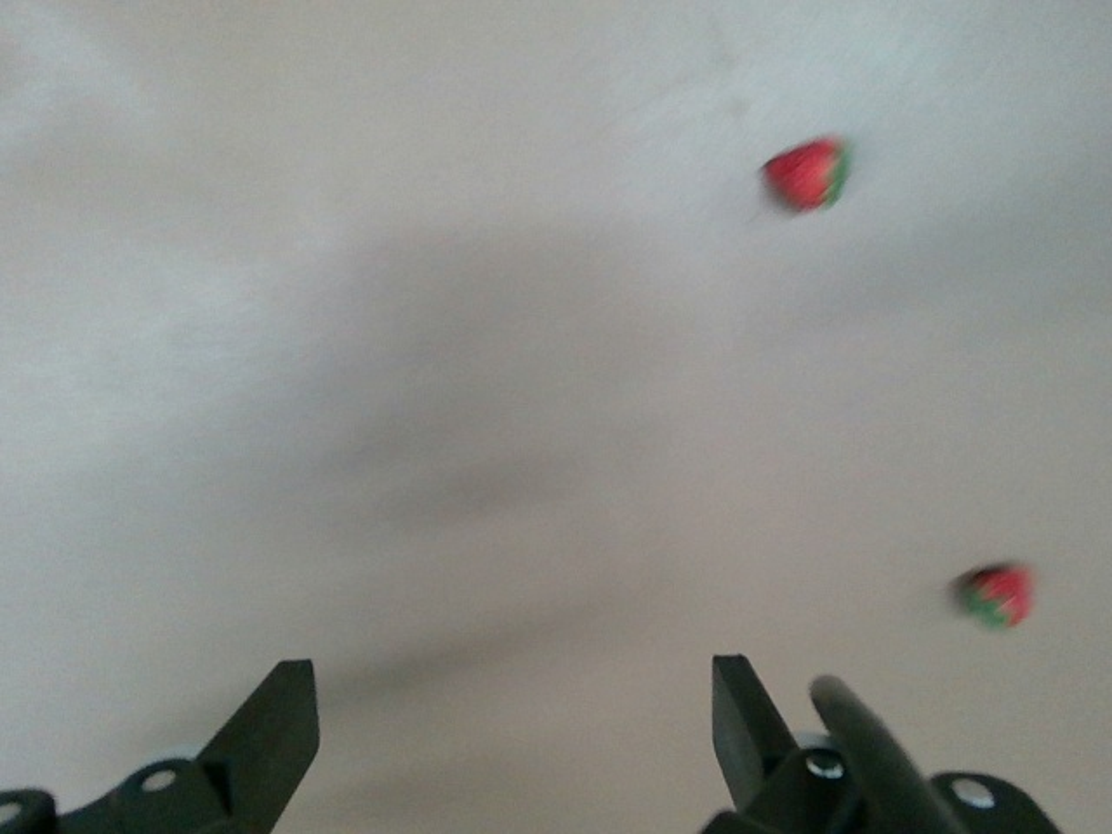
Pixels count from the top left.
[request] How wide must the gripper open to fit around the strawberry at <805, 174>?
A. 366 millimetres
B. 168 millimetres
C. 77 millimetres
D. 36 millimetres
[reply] D. 36 millimetres
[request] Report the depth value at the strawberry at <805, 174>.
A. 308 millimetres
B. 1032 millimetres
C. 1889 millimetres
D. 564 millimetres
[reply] A. 308 millimetres
